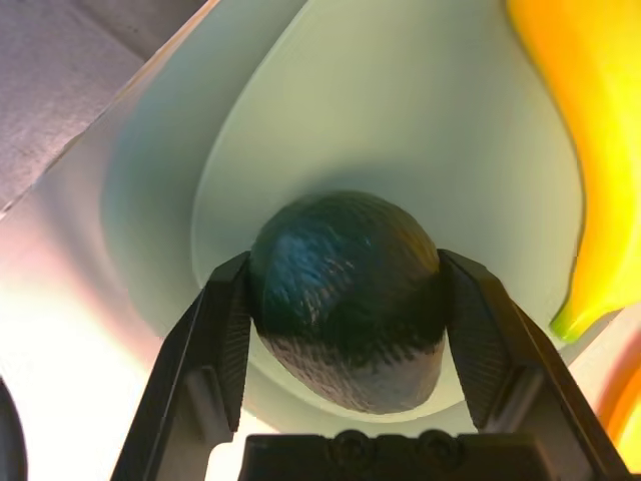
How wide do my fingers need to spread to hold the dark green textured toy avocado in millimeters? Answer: approximately 52 mm
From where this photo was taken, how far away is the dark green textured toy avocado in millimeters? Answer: approximately 97 mm
